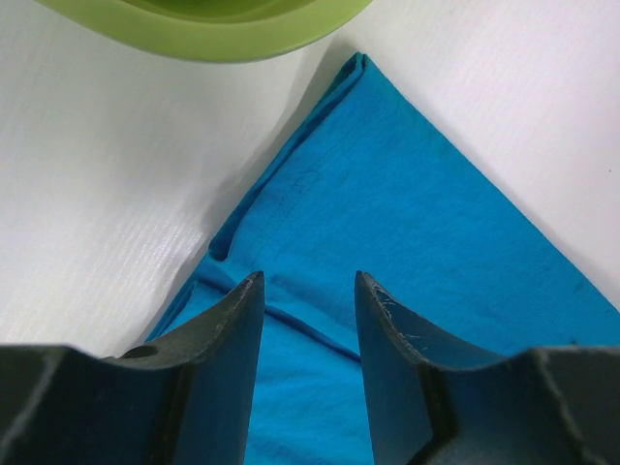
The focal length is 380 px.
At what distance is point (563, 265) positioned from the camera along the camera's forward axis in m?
0.25

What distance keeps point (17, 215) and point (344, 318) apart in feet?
0.56

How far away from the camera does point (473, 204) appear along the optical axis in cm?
21.6

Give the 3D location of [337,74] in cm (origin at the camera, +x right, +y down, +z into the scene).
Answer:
(1.0, -7.9, 17.6)

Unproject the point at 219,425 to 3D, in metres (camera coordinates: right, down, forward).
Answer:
(-0.021, 0.040, 0.079)

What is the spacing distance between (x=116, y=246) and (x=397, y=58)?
0.542ft

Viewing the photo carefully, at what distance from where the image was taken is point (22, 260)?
0.552ft

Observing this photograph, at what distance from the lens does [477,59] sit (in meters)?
0.19

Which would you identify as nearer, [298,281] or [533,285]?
[298,281]

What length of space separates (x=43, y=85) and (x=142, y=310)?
4.34 inches

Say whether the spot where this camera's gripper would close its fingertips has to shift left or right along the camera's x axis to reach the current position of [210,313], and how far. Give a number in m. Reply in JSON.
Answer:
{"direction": "left", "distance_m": 0.026}

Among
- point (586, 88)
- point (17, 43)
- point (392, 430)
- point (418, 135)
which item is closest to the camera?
point (392, 430)

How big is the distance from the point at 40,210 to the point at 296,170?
4.62 inches

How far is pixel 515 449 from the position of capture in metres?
0.04

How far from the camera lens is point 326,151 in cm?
17.9

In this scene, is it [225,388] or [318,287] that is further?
[318,287]

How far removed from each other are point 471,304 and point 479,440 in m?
0.21

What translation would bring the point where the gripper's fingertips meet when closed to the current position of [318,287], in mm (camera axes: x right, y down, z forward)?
(3, 8, 59)

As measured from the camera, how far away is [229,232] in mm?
182

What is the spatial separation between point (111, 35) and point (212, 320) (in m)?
0.07

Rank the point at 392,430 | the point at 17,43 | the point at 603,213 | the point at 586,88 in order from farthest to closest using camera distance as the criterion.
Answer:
the point at 603,213, the point at 586,88, the point at 17,43, the point at 392,430

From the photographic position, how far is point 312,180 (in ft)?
0.61

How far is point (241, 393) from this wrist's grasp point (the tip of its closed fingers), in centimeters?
5.6

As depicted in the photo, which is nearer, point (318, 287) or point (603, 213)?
point (318, 287)

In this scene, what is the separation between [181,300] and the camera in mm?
186

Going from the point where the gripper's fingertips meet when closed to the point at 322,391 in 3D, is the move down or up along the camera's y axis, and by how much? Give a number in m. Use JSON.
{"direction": "down", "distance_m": 0.077}

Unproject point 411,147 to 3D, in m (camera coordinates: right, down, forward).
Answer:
(0.049, -0.048, 0.190)
